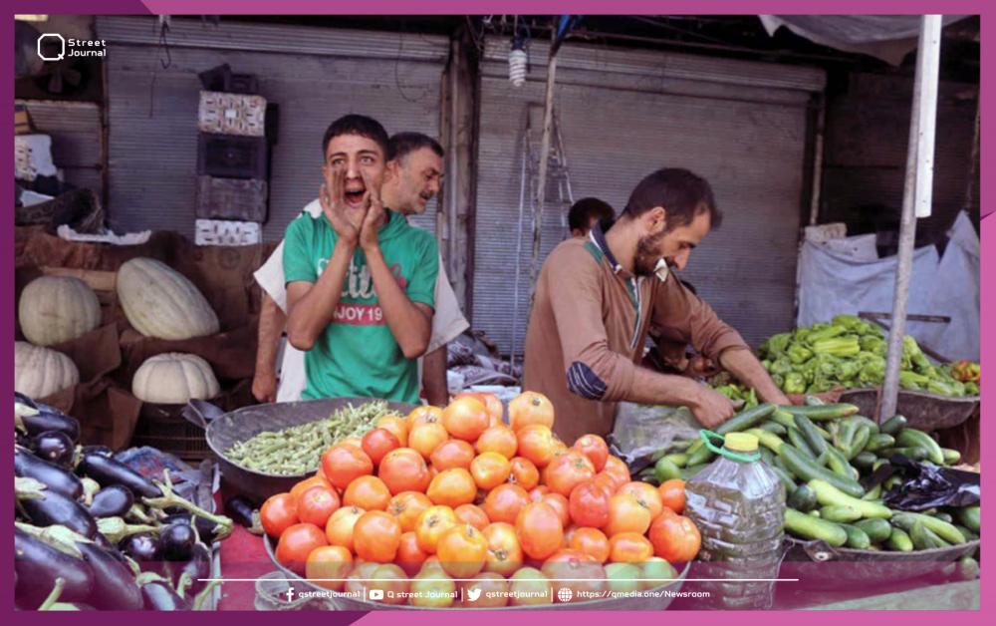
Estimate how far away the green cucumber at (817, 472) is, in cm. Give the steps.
Opposite edges: (778, 451), (862, 497)
Physical size: about 24.7 cm
Size in pixels = sqrt((862 - 778)^2 + (497 - 451)^2) = 96 px
Focal length: about 800 px
Distance = focal length * physical size / size in pixels = 800 * 24.7 / 96 = 205.8 cm
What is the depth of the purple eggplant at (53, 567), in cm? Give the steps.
Opposite edges: (21, 529), (21, 608)
Physical size: about 13.6 cm
Size in pixels = 608 - 529 = 79 px
Distance = focal length * physical size / size in pixels = 800 * 13.6 / 79 = 137.7 cm
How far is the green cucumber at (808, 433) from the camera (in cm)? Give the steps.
Opposite edges: (797, 414), (821, 455)
Physical size: about 13.3 cm
Size in pixels = sqrt((821 - 797)^2 + (455 - 414)^2) = 48 px
Distance = focal length * physical size / size in pixels = 800 * 13.3 / 48 = 221.7 cm
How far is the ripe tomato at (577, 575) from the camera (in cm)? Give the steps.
Opposite edges: (542, 573), (605, 573)
Physical size: about 11.9 cm
Size in pixels = 605 - 542 = 63 px
Distance = focal length * physical size / size in pixels = 800 * 11.9 / 63 = 151.1 cm
